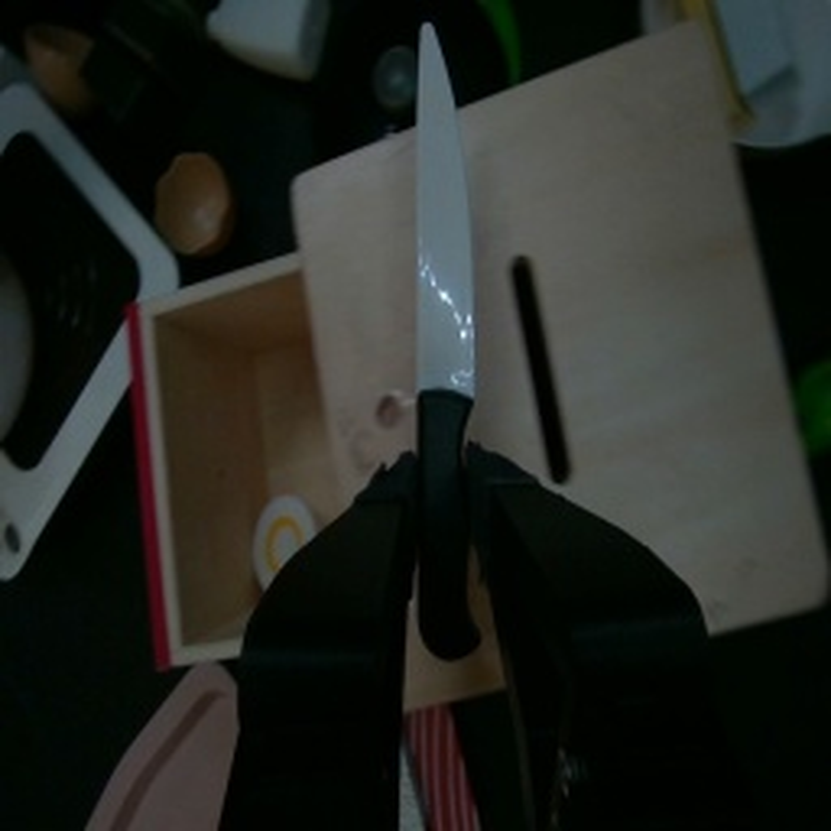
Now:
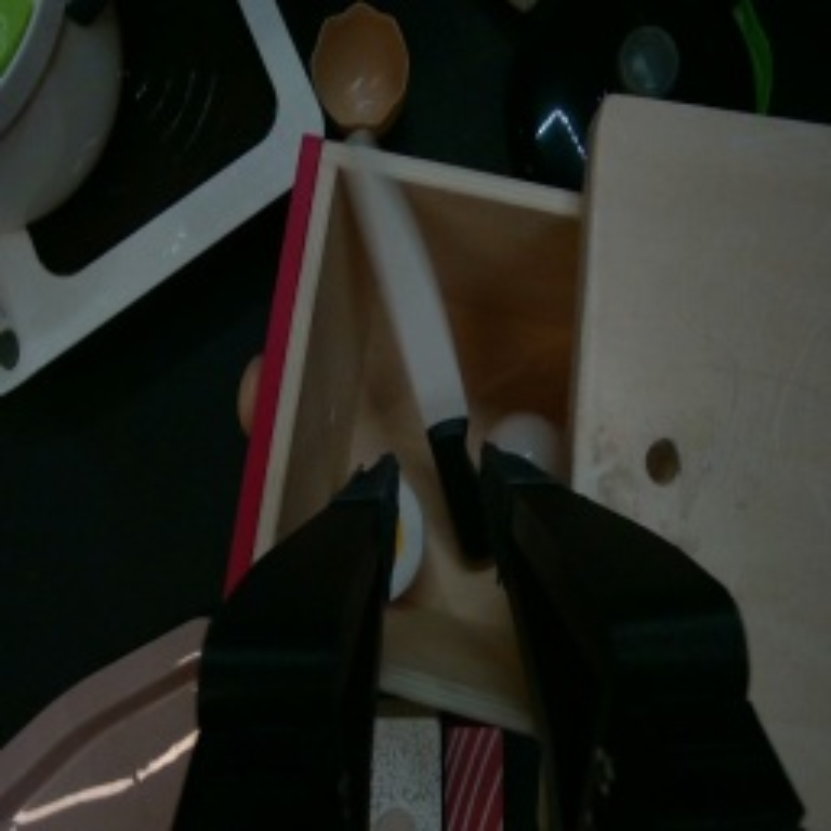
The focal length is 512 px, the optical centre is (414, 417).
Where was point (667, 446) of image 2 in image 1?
[388, 400]
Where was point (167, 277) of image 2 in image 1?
[100, 432]
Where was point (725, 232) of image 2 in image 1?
[395, 229]
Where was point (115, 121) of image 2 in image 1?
[35, 340]
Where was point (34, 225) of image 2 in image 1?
[5, 442]
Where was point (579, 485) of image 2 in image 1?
[337, 456]
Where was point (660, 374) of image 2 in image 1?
[372, 353]
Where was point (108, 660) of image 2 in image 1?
[145, 724]
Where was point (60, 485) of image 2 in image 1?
[79, 615]
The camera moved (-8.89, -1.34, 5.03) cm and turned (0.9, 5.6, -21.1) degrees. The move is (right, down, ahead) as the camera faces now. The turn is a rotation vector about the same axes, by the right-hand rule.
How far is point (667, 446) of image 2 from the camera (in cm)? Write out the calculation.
In image 1: (388, 400)
Lens distortion: small
With the camera's turn undone = (388, 400) rotated by (-0.9, -5.6, 21.1) degrees = (345, 390)
Parallax in x = 345 - 667 = -322 px
Pixels from centre = 345 - 414 = -69 px
Depth = (focal length * move right - pixels from centre * move ahead) / parallax = (512 * (-8.89) - (-69) * 5.03) / (-322) = (-4551.68 - (-347.07)) / (-322) = -4204.61 / (-322) = 13.1 cm
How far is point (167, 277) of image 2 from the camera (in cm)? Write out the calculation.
In image 1: (100, 432)
Lens distortion: small, but non-square pixels can throw off triangulation
Estimated depth ≈ 21.8 cm
